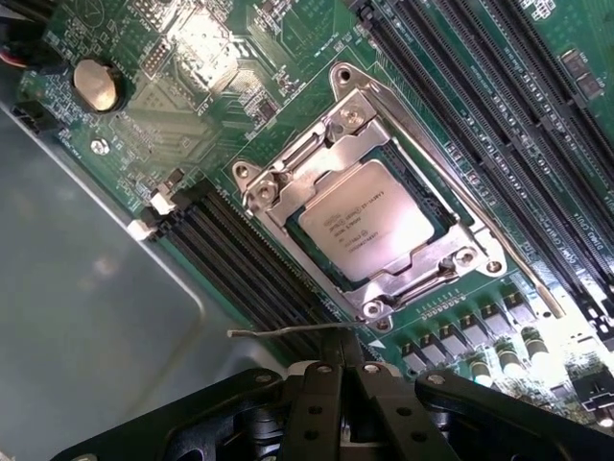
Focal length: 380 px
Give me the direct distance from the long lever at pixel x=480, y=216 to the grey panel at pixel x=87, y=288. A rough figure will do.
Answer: 16 centimeters
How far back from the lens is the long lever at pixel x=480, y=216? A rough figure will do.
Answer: 14 centimeters
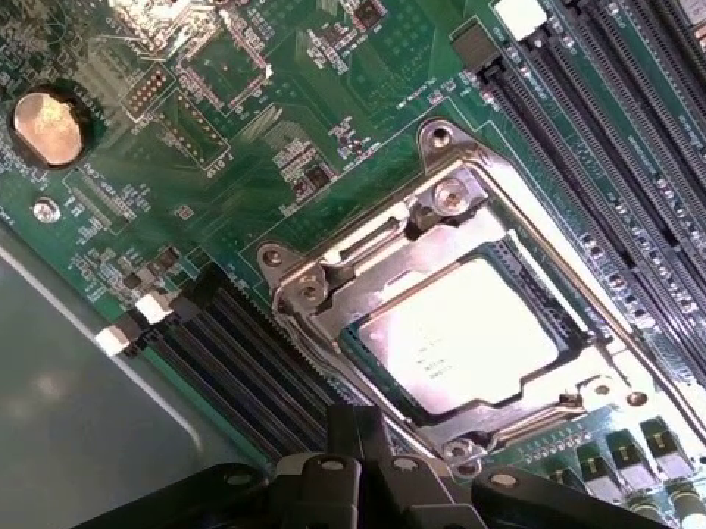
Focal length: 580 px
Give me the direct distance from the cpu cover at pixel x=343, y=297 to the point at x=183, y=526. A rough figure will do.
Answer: 8 centimeters
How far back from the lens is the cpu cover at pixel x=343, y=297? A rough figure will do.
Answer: 16 centimeters
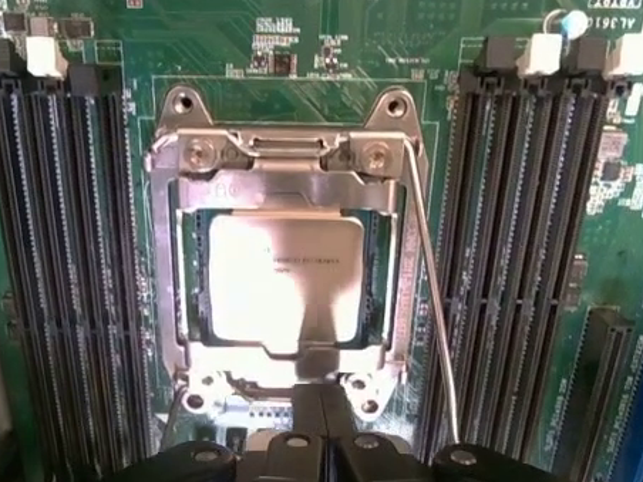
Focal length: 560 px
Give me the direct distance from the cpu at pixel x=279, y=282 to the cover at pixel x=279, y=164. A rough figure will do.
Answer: 3 centimeters
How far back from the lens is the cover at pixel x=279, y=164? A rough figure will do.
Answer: 15 centimeters
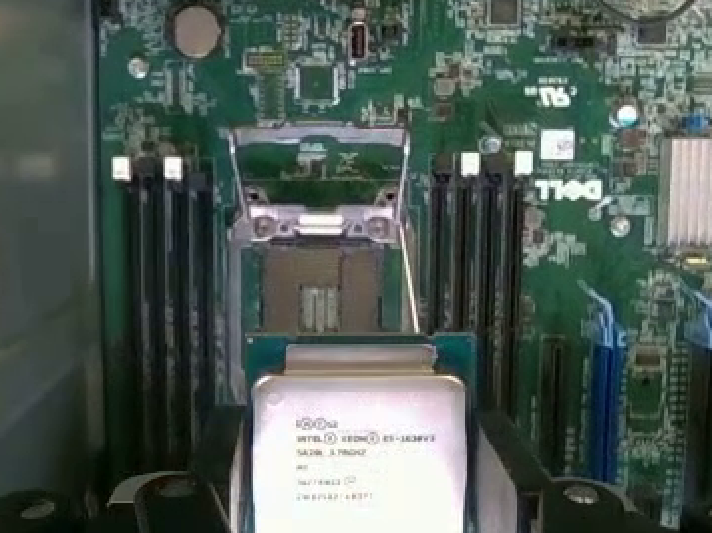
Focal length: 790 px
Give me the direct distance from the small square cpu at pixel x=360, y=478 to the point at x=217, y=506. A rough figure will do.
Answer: 4 centimeters
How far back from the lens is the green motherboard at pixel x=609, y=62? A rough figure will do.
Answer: 31 centimeters
